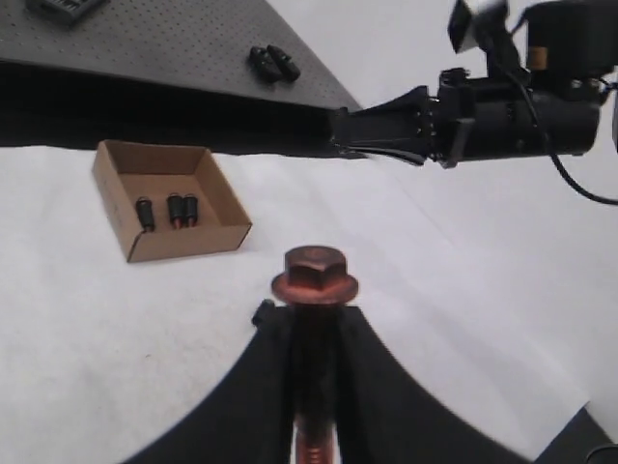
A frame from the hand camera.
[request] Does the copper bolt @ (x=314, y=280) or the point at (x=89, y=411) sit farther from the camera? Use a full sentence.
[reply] Of the pair the copper bolt @ (x=314, y=280) and the point at (x=89, y=411), the one farther out is the point at (x=89, y=411).
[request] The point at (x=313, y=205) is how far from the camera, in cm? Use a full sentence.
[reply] From where the picture was taken, the point at (x=313, y=205) is about 80.2 cm away.
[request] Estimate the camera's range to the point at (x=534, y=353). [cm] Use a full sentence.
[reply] The camera is separated from the point at (x=534, y=353) by 79.1 cm.
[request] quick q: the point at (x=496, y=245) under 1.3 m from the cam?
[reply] Yes
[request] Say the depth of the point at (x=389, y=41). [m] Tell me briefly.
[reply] The point at (x=389, y=41) sits 1.002 m from the camera.
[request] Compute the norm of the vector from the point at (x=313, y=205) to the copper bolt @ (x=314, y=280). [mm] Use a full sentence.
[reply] The direct distance between the point at (x=313, y=205) and the copper bolt @ (x=314, y=280) works out to 696 mm.
